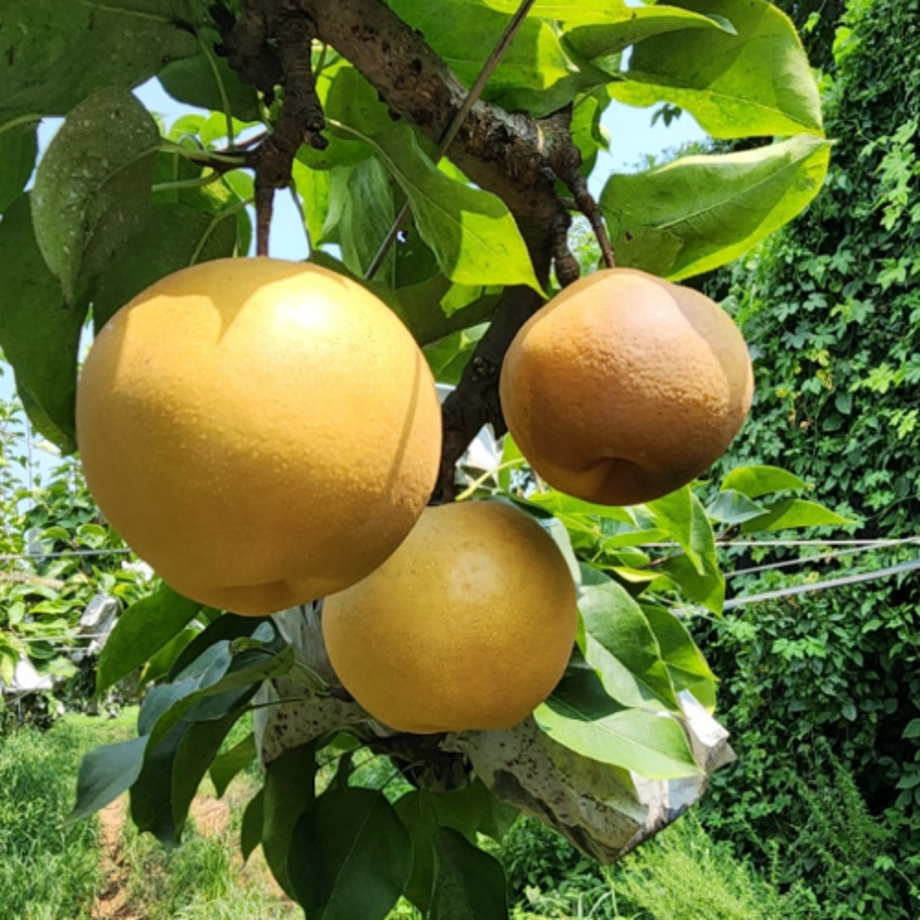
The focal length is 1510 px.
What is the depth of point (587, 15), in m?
0.555
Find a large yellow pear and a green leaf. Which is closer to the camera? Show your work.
Large yellow pear: at (258, 431), depth: about 43.2 cm
Green leaf: at (711, 205), depth: about 59.8 cm
Depths: 43.2 < 59.8
Answer: large yellow pear
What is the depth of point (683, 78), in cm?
58.5
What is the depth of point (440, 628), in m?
0.573
